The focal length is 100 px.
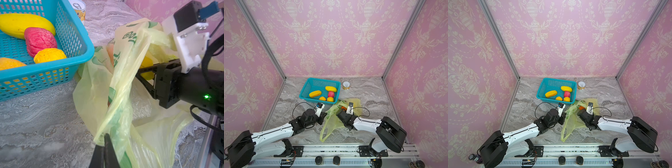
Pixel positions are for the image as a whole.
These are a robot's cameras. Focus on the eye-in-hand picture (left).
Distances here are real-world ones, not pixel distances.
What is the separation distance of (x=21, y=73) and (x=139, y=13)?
74.8cm

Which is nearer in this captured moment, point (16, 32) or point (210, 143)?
point (16, 32)

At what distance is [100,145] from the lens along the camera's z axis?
0.077 m

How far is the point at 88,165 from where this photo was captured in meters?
0.174

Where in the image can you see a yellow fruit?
(147,74)

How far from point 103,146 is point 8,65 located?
0.731 feet

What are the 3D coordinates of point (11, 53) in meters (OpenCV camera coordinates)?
(-0.253, -0.072, 0.223)

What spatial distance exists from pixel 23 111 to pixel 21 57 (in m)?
0.134

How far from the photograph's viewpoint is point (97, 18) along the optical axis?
0.435m

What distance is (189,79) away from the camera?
0.156 metres

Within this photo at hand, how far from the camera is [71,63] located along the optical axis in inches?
6.43

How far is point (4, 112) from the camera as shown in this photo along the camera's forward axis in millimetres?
167

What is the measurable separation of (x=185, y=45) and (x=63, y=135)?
25.5 centimetres

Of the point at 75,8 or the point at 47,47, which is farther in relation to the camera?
the point at 75,8

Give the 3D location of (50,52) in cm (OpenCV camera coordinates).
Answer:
(-13.4, -6.4, 20.0)

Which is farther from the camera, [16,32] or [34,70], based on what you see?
[16,32]

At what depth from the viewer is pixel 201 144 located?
277 mm

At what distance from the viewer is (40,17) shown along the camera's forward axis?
25.6 cm
